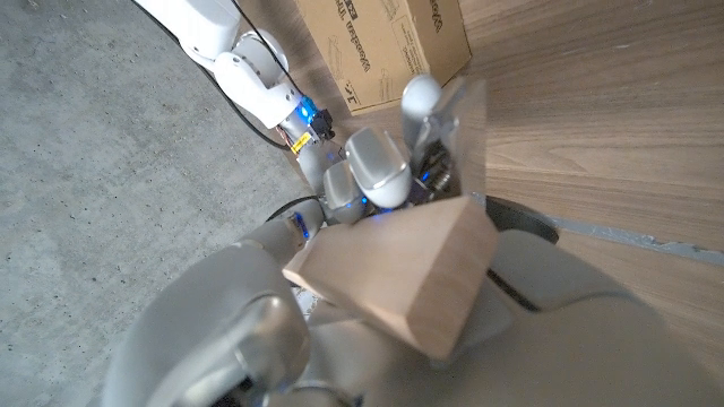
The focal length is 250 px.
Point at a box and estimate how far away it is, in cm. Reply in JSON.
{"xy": [385, 40], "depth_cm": 24.0}
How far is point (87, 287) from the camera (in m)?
0.641
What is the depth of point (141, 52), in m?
0.622
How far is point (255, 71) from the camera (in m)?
0.330
